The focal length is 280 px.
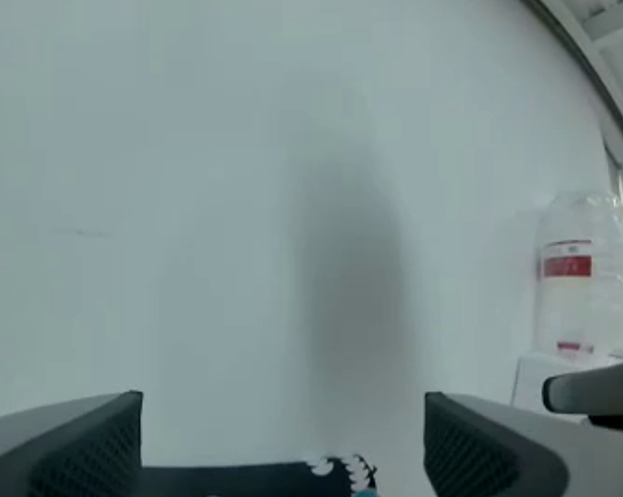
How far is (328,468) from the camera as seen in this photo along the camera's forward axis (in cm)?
42.1

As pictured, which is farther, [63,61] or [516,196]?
[516,196]

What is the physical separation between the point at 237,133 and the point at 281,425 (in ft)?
1.66

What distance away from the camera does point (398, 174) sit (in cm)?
56.3

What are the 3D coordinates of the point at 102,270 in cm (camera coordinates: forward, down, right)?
(34.0, 2.9, -30.1)

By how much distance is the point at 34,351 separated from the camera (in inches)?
11.16

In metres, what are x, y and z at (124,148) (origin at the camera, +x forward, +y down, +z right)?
(0.364, -0.158, -0.283)

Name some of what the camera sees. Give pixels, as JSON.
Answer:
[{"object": "water dispenser", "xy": [566, 290]}]

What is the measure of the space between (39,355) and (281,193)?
0.47 m

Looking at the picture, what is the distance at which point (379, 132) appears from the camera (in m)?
0.56

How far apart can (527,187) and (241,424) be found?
1030 mm

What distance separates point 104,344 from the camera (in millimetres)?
331

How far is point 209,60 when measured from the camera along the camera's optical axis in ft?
1.41

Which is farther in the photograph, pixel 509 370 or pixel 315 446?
pixel 509 370

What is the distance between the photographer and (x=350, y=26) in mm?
563

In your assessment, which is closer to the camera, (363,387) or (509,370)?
(363,387)

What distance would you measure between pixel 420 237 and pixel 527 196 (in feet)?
1.74

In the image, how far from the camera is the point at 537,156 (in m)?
0.85
